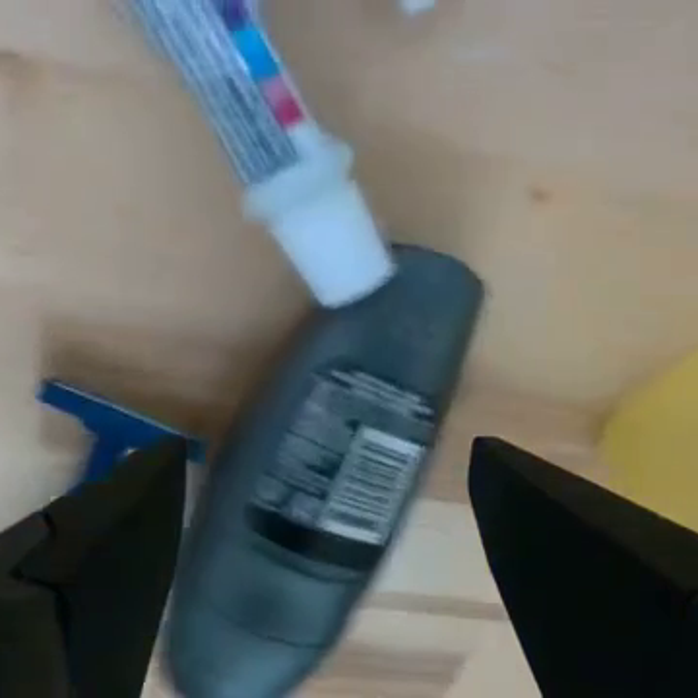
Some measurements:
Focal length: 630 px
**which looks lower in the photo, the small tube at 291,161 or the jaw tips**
the jaw tips

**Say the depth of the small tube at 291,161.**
~4.1 inches

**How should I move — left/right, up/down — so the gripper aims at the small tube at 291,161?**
left 0.3 inches, up 1.9 inches

